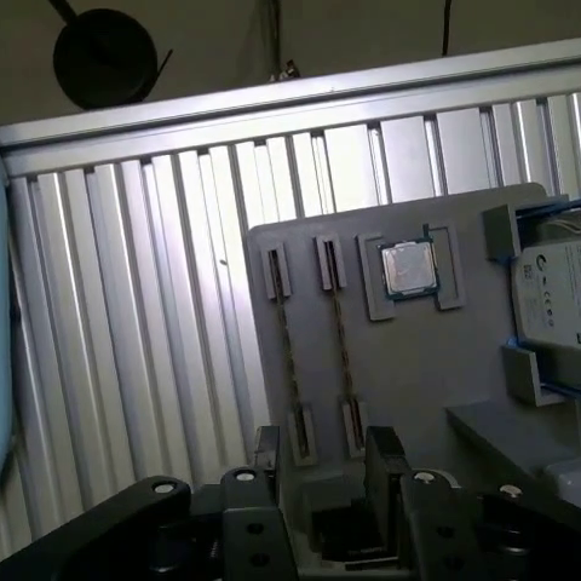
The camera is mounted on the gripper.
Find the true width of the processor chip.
0.034 meters
